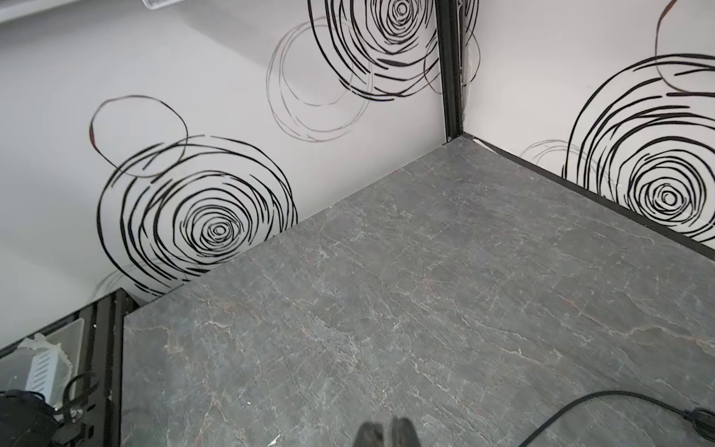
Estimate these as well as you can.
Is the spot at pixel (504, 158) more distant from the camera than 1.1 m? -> No.
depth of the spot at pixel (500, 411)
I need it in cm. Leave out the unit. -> 33.7
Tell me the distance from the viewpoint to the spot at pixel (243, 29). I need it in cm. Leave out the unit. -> 55.6
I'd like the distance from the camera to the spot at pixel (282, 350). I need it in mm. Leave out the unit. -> 462
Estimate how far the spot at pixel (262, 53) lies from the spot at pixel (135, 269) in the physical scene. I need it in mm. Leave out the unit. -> 410
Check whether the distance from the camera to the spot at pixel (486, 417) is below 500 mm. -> Yes.
